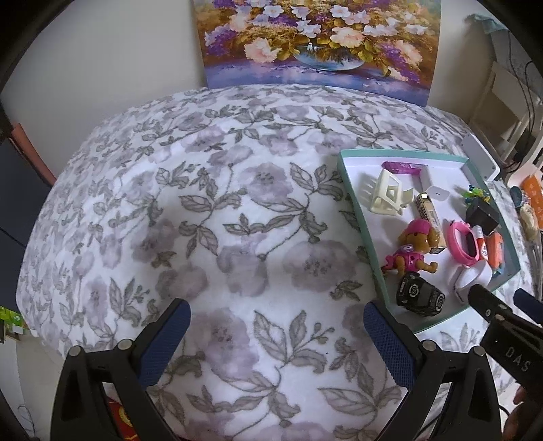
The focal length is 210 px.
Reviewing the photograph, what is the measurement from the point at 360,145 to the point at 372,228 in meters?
0.152

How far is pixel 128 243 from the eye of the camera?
23.7cm

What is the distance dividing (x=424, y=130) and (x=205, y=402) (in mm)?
574

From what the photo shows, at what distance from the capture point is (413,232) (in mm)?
186

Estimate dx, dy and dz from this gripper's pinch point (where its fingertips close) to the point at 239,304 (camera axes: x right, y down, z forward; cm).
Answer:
(-3.5, 3.1, 6.8)

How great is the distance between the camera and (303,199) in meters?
0.248

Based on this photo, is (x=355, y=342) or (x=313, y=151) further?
(x=313, y=151)

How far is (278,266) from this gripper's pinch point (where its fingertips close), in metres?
0.084

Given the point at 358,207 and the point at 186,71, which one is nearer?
the point at 358,207

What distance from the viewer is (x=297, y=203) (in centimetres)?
24.7

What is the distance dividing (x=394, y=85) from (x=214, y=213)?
1.707 feet

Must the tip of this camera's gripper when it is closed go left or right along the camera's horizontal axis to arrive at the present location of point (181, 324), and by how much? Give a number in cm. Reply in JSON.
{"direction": "left", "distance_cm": 4.8}

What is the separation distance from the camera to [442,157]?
0.250 m

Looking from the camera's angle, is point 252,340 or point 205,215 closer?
point 252,340

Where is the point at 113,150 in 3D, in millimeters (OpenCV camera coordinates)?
(-389, -213, 355)

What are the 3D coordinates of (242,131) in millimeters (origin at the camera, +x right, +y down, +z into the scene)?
(-56, -182, 317)

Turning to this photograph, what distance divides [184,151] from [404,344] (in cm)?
37.5

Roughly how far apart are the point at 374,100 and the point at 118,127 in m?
0.682

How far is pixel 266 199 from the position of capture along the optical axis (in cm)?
25.2

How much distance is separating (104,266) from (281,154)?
1.009 feet

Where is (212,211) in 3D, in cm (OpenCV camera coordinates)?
(-7.7, -3.4, 24.9)

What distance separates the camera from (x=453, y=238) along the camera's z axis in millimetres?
196

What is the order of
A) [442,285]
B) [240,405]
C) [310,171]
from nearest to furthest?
[240,405]
[442,285]
[310,171]

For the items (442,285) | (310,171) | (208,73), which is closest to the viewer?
(442,285)

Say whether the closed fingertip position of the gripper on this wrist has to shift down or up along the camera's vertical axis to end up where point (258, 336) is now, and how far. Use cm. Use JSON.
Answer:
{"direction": "down", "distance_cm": 5.8}

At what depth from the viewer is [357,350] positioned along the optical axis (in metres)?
0.169

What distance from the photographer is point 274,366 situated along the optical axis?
0.169 metres
